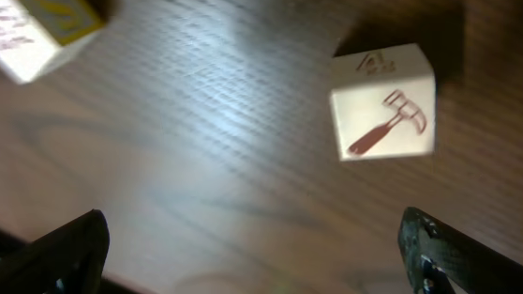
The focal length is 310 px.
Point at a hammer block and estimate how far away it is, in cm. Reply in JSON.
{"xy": [382, 97], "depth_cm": 9.6}
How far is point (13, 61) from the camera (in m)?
0.123
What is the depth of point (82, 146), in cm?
18.8
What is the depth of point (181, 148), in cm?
17.0
